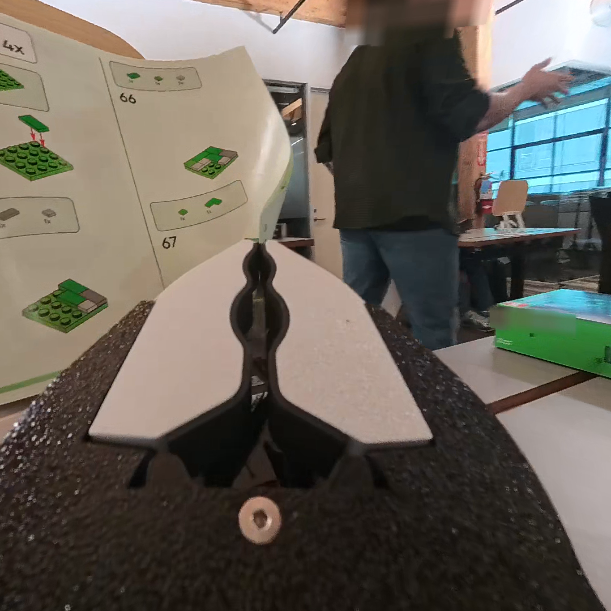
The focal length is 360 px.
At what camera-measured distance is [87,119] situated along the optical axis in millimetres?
169

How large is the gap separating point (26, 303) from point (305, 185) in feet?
14.171

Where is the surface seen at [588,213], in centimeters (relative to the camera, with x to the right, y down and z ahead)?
(332.7, -118.3, 479.3)

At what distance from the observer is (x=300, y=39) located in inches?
146.26

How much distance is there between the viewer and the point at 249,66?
0.230 m

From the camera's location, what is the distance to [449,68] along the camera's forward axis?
0.862 m

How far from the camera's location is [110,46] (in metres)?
0.210

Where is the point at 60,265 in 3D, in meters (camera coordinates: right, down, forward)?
(-0.116, -0.020, 0.152)

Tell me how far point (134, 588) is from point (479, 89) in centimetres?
107.0

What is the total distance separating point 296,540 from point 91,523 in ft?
0.091

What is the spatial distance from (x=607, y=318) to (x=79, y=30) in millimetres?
704

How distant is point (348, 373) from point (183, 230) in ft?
0.496

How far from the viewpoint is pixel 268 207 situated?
7.46 inches

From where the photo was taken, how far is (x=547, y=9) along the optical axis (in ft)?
12.975

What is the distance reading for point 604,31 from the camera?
13.646 ft

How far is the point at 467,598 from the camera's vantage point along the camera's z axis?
0.165ft

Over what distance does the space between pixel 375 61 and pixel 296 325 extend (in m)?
1.107

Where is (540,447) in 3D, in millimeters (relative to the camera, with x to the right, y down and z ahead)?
(228, 136, 418)
